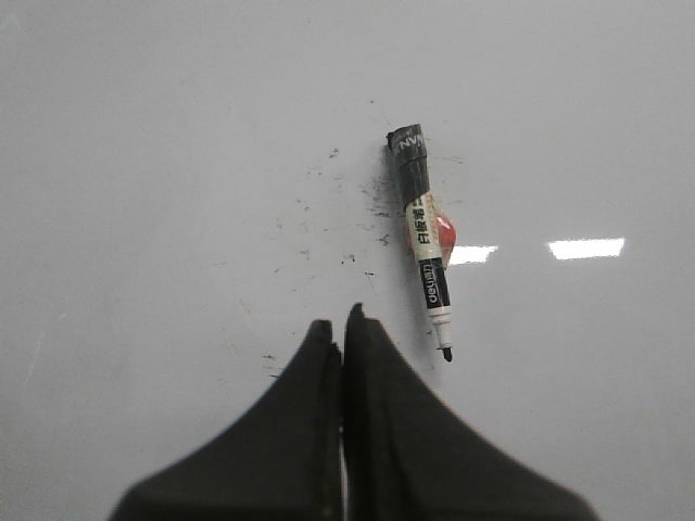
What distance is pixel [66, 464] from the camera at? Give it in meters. around 0.332m
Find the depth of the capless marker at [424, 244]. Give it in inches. around 11.9in
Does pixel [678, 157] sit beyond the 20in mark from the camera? no
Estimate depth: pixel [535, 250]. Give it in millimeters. around 321mm
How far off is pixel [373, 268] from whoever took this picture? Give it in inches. around 13.0in
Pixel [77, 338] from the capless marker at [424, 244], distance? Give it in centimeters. around 22.7cm
